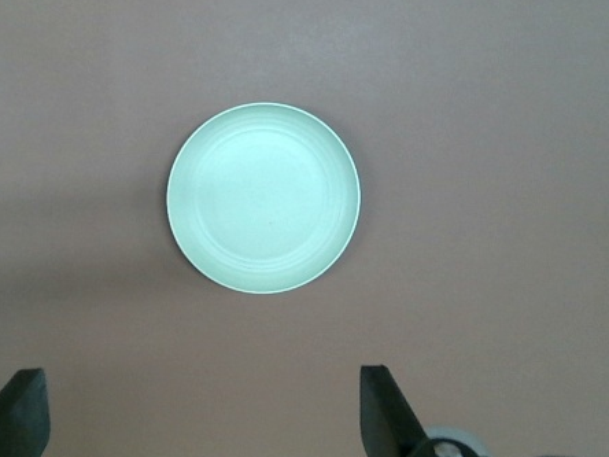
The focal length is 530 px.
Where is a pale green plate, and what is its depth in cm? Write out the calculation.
Position in the image: (265, 191)
Opposite edges: (195, 265), (331, 130)
Apparent size = √((331 − 195)² + (265 − 130)²) = 192 px
Actual size ≈ 22.3 cm
Depth = focal length × actual size ÷ apparent size = 530 × 22.3 ÷ 192 = 61.6 cm
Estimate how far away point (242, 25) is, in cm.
60.7
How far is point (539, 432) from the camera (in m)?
0.69
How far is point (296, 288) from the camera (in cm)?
65.1
